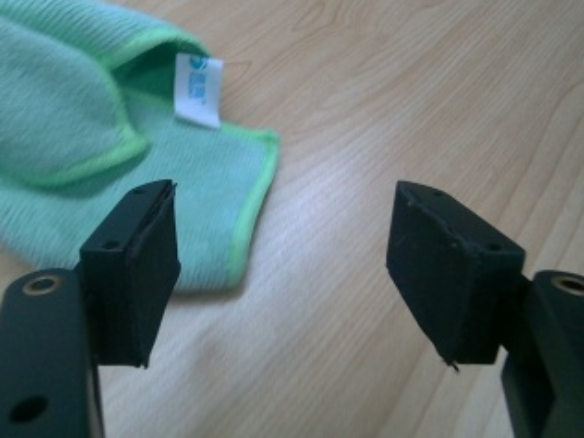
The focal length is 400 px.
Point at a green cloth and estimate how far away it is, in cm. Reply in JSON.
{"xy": [21, 82], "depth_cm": 15.6}
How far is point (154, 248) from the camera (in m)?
0.09
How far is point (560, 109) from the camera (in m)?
0.22
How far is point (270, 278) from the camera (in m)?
0.17
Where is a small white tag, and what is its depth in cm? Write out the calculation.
Position in the image: (200, 71)
Endpoints: (195, 122), (199, 55)
Size in the image = √((199 − 195)² + (122 − 55)²) = 67 px
Real size ≈ 3.1 cm
Distance from the camera = focal length × real size / size in the image = 400 × 3.1 / 67 = 18.5 cm
